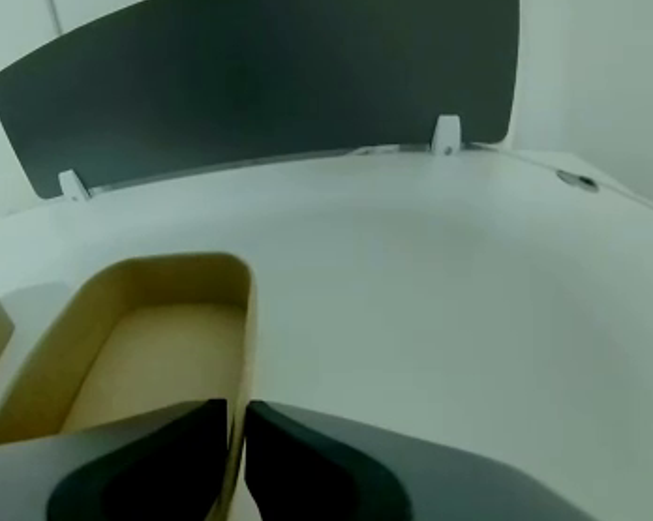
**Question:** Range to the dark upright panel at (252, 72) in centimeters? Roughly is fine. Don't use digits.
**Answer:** thirty-one centimetres

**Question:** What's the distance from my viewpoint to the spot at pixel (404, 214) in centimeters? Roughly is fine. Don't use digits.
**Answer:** twenty-nine centimetres

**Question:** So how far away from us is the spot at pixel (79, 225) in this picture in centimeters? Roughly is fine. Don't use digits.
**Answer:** twenty-eight centimetres

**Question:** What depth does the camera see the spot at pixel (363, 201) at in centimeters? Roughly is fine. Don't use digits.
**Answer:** thirty-one centimetres

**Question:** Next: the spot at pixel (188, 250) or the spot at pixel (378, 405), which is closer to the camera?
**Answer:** the spot at pixel (378, 405)

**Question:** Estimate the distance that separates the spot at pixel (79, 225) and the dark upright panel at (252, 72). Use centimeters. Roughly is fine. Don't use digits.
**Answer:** thirty-one centimetres

